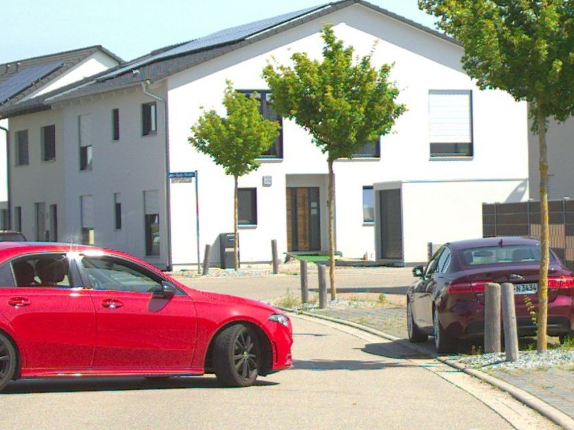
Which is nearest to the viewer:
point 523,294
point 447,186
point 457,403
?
point 457,403

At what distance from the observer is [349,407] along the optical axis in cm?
1978

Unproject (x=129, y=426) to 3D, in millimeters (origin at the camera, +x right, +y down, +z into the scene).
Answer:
(-1205, 1617, 17591)

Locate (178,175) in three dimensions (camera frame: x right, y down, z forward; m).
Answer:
(-3.44, -1.23, 72.61)

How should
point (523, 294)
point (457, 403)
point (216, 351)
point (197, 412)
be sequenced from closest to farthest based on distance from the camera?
1. point (197, 412)
2. point (457, 403)
3. point (216, 351)
4. point (523, 294)

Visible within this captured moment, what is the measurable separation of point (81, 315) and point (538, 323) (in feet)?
19.8

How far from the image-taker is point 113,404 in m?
19.9

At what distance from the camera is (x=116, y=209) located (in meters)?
79.0

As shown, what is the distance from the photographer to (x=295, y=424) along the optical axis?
17.9 m

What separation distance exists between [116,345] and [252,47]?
50.9 metres

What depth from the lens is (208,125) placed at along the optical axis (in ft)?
236

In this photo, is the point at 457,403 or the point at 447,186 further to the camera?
the point at 447,186

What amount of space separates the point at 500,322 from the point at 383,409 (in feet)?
29.2

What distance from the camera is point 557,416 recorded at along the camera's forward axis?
18.8m

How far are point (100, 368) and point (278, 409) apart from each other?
2776 mm

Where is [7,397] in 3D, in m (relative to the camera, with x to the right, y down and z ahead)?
(-2.54, 1.65, 20.79)

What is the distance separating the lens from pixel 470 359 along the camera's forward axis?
89.3 ft

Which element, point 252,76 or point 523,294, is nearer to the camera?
point 523,294

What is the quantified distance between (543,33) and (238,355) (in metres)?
5.64

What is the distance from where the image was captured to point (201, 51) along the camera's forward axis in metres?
79.7

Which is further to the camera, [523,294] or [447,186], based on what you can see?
[447,186]

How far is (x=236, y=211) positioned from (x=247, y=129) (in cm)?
875

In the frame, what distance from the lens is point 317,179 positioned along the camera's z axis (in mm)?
74007
